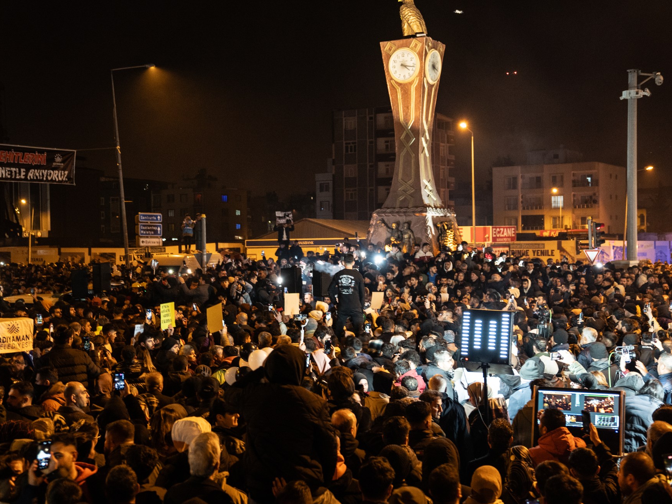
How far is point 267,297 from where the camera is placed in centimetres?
1681

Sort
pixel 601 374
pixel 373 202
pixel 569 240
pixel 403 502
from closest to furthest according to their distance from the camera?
pixel 403 502 → pixel 601 374 → pixel 569 240 → pixel 373 202

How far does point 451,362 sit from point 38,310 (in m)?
9.13

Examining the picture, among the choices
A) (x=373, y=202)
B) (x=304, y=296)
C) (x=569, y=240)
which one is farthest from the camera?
(x=373, y=202)

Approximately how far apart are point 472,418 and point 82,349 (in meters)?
5.22

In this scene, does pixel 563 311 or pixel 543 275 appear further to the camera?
pixel 543 275

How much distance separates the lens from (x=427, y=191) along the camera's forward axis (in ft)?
99.8

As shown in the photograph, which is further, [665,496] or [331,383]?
[331,383]

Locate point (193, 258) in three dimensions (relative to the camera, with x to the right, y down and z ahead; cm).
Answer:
(-474, 21, 2359)

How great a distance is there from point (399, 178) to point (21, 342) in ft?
75.7

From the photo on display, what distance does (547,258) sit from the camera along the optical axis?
3773cm

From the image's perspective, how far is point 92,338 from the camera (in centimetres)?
1029

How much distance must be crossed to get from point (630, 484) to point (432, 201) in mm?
26442

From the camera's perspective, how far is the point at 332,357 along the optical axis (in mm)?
9712

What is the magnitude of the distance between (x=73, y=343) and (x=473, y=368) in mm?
5398

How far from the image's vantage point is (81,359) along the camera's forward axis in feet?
27.9

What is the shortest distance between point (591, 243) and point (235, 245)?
763 inches

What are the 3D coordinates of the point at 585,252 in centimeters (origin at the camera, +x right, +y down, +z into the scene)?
(906, 3, 2579)

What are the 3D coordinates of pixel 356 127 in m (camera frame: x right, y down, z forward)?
(1.93, -11.71, 66.89)

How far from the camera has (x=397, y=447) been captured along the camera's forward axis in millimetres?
4985

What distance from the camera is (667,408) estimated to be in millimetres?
5653

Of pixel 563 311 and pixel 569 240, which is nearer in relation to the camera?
pixel 563 311

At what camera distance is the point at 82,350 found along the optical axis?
8859 millimetres
